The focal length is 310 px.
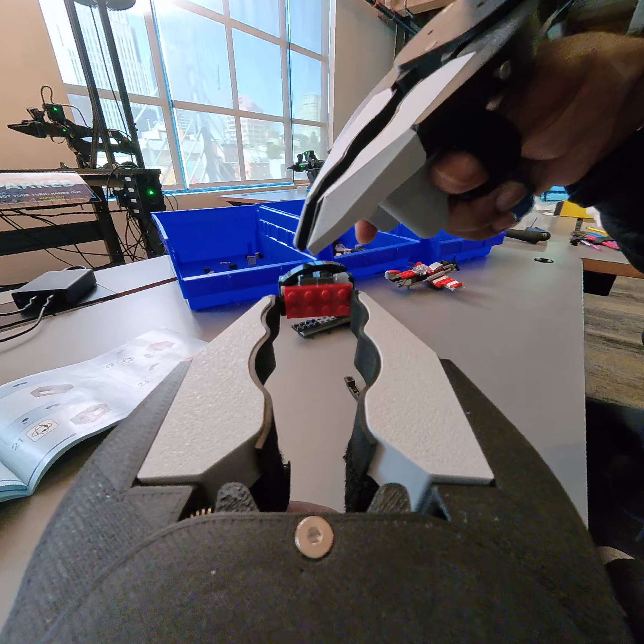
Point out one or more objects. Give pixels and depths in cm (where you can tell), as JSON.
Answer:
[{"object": "grey table", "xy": [483, 358], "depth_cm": 33.4}, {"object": "small lego assembly", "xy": [317, 298], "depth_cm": 15.0}, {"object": "dark grey plate", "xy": [320, 325]}]

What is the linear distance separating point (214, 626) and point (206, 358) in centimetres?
6.4

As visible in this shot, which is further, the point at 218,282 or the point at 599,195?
the point at 218,282

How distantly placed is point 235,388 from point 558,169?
0.219m

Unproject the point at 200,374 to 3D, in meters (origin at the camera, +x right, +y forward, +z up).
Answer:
(-0.035, 0.087, -0.015)

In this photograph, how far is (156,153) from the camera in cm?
265.3

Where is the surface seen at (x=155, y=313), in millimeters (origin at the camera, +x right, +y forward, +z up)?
(-232, 425, 10)

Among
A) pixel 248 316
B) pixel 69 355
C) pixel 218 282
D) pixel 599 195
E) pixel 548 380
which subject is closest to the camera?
pixel 248 316

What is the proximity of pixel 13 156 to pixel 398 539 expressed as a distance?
9.276 feet

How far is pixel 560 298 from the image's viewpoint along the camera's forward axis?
0.484 metres

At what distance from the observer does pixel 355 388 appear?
0.935 ft

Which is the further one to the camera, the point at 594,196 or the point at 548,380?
the point at 548,380

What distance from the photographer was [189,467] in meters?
0.063

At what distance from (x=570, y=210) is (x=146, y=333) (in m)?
1.787

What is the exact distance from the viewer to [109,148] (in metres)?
1.360

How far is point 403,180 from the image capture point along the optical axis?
5.38 inches

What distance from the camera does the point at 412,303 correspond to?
0.464m

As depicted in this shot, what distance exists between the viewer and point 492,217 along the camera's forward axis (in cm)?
19.1
